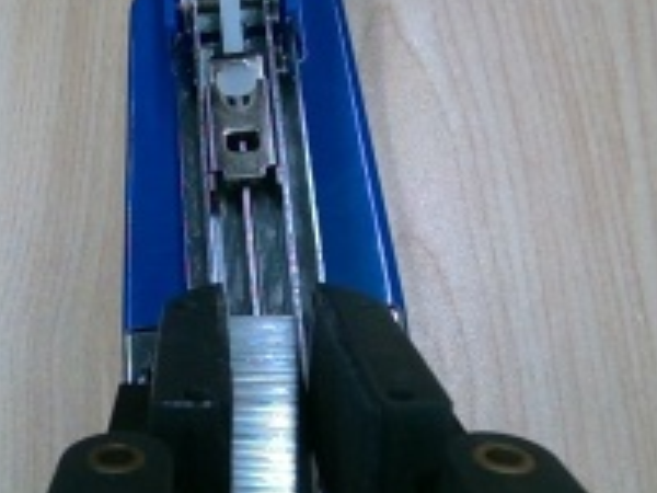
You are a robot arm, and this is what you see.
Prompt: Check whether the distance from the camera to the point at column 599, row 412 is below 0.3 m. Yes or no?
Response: Yes

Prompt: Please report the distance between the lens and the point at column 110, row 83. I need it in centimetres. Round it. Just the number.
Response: 17

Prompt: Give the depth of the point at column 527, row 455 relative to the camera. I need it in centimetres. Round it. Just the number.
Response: 7

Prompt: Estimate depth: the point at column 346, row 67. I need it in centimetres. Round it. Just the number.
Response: 16

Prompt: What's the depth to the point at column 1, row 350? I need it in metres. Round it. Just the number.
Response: 0.15

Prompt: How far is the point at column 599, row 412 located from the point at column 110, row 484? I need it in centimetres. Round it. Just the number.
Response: 11

